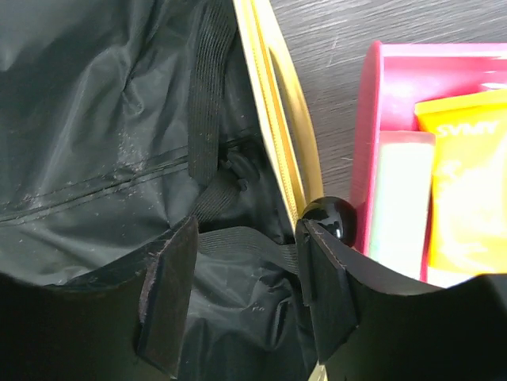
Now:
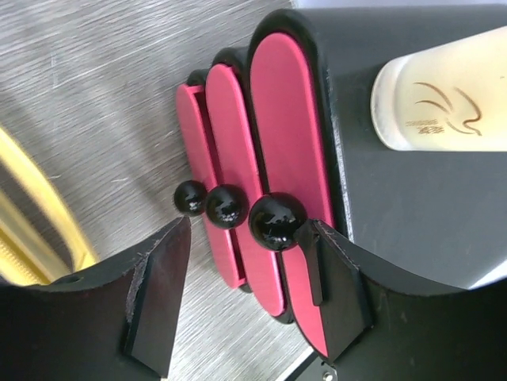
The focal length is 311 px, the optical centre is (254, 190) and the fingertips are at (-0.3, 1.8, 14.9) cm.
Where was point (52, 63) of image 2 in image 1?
[333, 46]
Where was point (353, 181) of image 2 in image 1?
out of view
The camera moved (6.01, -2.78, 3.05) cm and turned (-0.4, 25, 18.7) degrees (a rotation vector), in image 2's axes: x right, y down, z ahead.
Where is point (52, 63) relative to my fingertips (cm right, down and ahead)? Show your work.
Same point in image 1: (333, 46)
Lens distortion: small
Corrected for the turn = (333, 46) rotated by (0.4, -25, -18.7) degrees = (145, 45)
Disparity in x = 145 - 52 = 93 px
Pixels from centre = 145 - 254 = -109 px
Depth = (focal length · move right - pixels from centre · move ahead) / disparity = (311 · 6.01 - (-109) · 3.05) / 93 = (1869.11 - (-332.45)) / 93 = 2201.56 / 93 = 23.7 cm
Right of the camera ≈ -15.6 cm
Down from the camera ≈ -9.7 cm
From the fingertips = (right, down, depth) - fingertips = (-15.6, -9.7, 23.7) - (-0.3, 1.8, 14.9) = (-15.3, -11.5, 8.8) cm
Between the fingers? no
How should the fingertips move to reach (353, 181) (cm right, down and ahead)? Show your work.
Same point in image 1: out of view, so can't triangulate
Depth by eye ≈ 13.9 cm
Right of the camera = (x - centre x) · depth / focal length = (353 - 254) · 13.9 / 311 = 4.4 cm
Down from the camera = (y - centre y) · depth / focal length = (181 - 190) · 13.9 / 311 = -0.4 cm
From the fingertips = (right, down, depth) - fingertips = (4.4, -0.4, 13.9) - (-0.3, 1.8, 14.9) = (4.7, -2.2, -1.0) cm
Between the fingers? no
